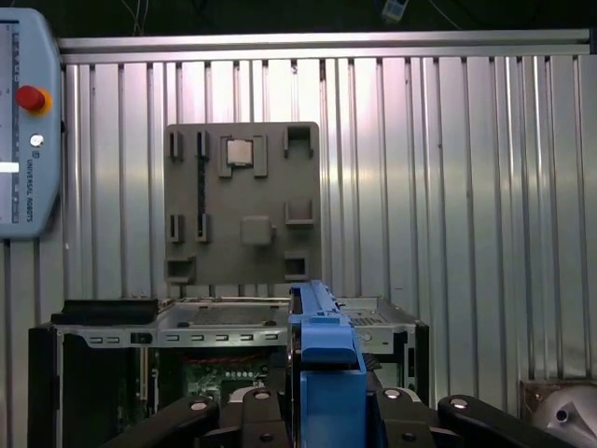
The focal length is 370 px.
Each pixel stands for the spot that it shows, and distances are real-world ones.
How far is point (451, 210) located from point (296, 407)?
1.491 ft

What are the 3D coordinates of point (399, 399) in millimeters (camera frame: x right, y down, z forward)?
(32, 53, 114)

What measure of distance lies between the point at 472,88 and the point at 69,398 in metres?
0.612

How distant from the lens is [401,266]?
1.675ft

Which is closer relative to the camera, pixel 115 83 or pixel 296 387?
pixel 296 387

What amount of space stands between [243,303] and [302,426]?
1.099 ft

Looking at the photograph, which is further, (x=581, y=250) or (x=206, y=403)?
(x=581, y=250)

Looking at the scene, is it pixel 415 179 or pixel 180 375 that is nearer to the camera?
pixel 180 375

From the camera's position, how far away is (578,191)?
1.698 feet

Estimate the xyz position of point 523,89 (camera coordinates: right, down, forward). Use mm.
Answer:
(323, -198, 520)

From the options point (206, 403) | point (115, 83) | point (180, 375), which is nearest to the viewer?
point (206, 403)

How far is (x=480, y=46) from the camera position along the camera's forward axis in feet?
1.697

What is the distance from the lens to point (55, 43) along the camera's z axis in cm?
48.9

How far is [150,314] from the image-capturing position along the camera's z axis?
355 mm

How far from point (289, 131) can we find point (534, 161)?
1.146ft

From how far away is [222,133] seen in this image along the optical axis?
1.639ft

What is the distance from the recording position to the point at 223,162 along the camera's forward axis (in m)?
0.492

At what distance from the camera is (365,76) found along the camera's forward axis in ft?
1.695

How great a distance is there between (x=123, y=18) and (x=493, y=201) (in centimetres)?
143.0

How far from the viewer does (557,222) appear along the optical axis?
51.6cm

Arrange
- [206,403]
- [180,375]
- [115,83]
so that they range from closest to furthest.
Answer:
[206,403] → [180,375] → [115,83]

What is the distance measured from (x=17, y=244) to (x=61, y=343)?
25.2 cm

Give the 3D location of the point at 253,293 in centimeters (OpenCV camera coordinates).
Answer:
(-5.8, 8.8, 50.2)
